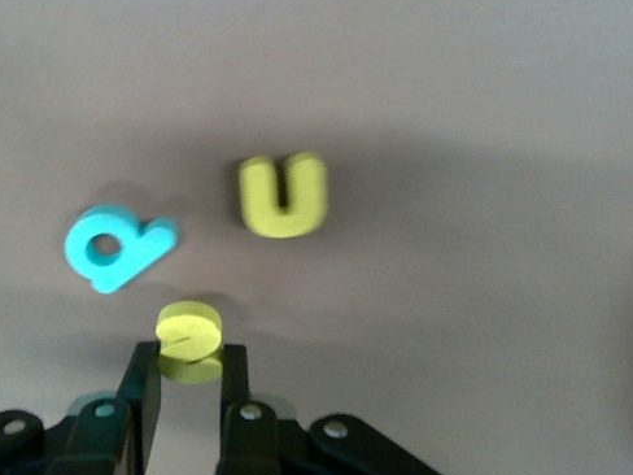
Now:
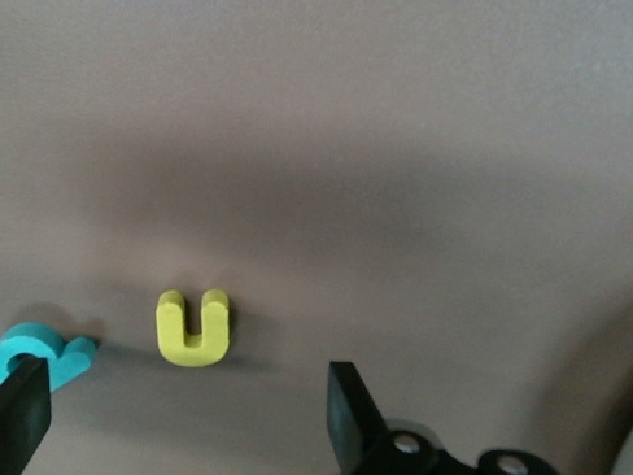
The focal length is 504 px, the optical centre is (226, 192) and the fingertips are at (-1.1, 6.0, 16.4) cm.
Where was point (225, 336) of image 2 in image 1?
[322, 199]
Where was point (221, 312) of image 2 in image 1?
[316, 170]
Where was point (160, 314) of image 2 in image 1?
[246, 179]
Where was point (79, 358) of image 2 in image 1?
[162, 236]
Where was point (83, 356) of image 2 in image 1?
[166, 233]
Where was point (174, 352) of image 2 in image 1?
[267, 222]
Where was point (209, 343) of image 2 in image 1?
[305, 208]
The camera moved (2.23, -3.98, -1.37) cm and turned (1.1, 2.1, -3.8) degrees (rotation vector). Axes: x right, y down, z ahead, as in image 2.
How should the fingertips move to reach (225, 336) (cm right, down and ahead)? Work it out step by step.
In image 1: (322, 199)
Lens distortion: small
Without the rotation = (322, 199) rotated by (-1.1, -2.1, 3.8) degrees = (302, 214)
Disparity in y = 214 - 336 = -122 px
Pixels from centre = 214 - 192 = 22 px
Depth = (focal length · move down - pixels from centre · move ahead) / disparity = (504 · (-3.98) - 22 · (-1.37)) / (-122) = (-2005.92 - (-30.14)) / (-122) = -1975.78 / (-122) = 16.2 cm
Right of the camera = (x - centre x) · depth / focal length = (225 - 226) · 16.2 / 504 = 0.0 cm
Down from the camera = (y - centre y) · depth / focal length = (336 - 192) · 16.2 / 504 = 4.6 cm
From the fingertips = (right, down, depth) - fingertips = (0.0, 4.6, 16.2) - (-1.1, 6.0, 16.4) = (1.1, -1.4, -0.2) cm
Is that point where the fingertips would close? maybe
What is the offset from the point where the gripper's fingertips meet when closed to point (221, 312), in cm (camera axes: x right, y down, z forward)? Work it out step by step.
In image 1: (316, 170)
Lens distortion: small
Without the rotation = (316, 170) rotated by (-1.1, -2.1, 3.8) degrees = (298, 185)
Disparity in y = 185 - 312 = -127 px
Pixels from centre = 185 - 192 = -7 px
Depth = (focal length · move down - pixels from centre · move ahead) / disparity = (504 · (-3.98) - (-7) · (-1.37)) / (-127) = (-2005.92 - 9.59) / (-127) = -2015.51 / (-127) = 15.9 cm
Right of the camera = (x - centre x) · depth / focal length = (221 - 226) · 15.9 / 504 = -0.2 cm
Down from the camera = (y - centre y) · depth / focal length = (312 - 192) · 15.9 / 504 = 3.8 cm
From the fingertips = (right, down, depth) - fingertips = (-0.2, 3.8, 15.9) - (-1.1, 6.0, 16.4) = (0.9, -2.2, -0.5) cm
Is that point where the fingertips would close? no
